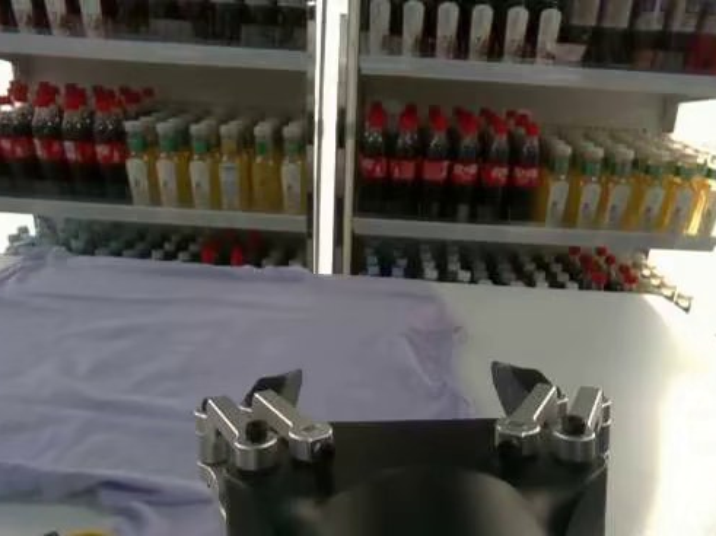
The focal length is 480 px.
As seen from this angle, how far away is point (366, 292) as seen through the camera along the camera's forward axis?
0.600 metres

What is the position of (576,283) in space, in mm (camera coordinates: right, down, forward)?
(557, 39, 1196)

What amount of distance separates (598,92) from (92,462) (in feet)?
4.909

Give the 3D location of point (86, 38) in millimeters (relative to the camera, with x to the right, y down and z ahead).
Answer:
(-596, -506, 1103)

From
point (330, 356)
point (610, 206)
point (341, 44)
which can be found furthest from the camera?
point (610, 206)

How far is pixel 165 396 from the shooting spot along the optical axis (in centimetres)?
40.1

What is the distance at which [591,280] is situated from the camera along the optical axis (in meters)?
1.182

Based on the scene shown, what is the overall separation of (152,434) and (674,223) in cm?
121.3

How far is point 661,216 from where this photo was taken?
111.8 cm

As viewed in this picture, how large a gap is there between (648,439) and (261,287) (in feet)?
1.420

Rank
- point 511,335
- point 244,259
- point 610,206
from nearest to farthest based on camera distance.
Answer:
point 511,335 → point 610,206 → point 244,259

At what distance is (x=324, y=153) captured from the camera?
1.006m

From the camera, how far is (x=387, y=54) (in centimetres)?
107.2

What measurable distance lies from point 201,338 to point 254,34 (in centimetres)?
85.4

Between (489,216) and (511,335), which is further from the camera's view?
(489,216)

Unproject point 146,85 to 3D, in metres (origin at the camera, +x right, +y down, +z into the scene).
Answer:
(-0.609, -0.529, 1.437)

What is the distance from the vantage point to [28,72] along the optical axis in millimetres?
1466

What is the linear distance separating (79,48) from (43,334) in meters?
0.878

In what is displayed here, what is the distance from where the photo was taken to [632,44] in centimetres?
104.7

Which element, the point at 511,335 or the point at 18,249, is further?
the point at 18,249

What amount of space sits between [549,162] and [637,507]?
3.099 ft

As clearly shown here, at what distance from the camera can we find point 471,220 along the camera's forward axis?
115.9cm

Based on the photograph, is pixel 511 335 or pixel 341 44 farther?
pixel 341 44
